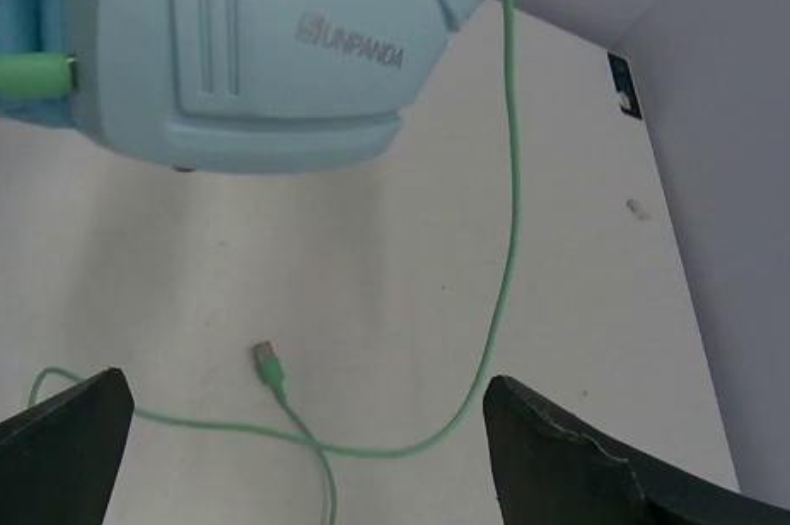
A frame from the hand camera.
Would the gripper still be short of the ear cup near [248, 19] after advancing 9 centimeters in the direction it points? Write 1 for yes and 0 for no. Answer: 0
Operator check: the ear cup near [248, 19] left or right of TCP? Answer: left
